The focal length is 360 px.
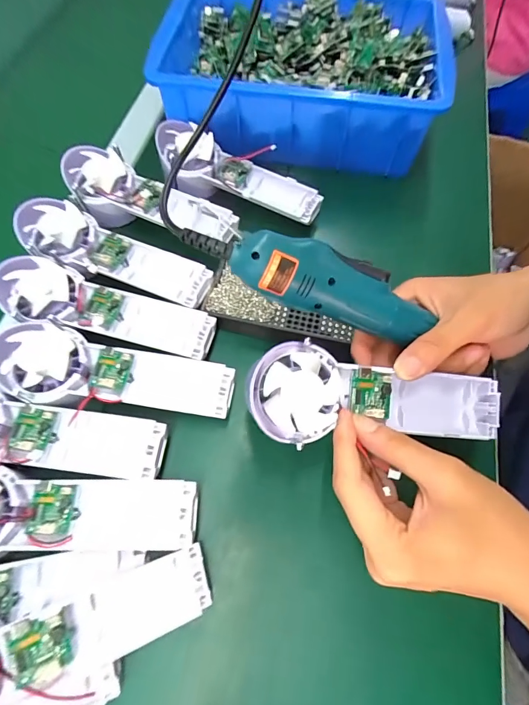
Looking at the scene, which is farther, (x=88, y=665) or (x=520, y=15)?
(x=520, y=15)

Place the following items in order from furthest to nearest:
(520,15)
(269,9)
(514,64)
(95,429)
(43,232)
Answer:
(514,64), (520,15), (269,9), (43,232), (95,429)

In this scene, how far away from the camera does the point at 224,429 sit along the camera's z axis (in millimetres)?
287

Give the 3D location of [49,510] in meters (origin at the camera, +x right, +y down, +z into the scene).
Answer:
(-0.143, 0.105, 0.242)

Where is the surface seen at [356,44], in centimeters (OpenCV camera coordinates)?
(9.6, -32.2, 38.1)

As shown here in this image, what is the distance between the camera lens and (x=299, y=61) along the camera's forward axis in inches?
15.99

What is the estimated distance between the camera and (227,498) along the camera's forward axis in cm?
27.4

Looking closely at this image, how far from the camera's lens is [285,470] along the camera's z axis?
0.288 meters

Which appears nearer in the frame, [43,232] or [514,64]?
[43,232]

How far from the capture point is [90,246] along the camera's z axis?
0.337 meters

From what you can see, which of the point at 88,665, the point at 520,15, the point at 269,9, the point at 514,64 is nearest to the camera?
the point at 88,665

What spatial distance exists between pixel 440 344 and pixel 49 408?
0.914 ft

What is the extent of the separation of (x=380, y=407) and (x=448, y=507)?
0.234 feet

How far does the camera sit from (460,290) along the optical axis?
25.9cm

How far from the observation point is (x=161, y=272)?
0.328m

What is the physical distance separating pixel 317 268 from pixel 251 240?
45 millimetres

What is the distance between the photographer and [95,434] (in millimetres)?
264

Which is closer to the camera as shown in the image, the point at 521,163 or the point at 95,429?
the point at 95,429

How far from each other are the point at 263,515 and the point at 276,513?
0.010m

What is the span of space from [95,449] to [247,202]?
0.858ft

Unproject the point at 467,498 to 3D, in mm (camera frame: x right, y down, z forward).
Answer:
(105, 76, 190)

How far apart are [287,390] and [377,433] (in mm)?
61

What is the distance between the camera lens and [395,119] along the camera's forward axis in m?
0.343
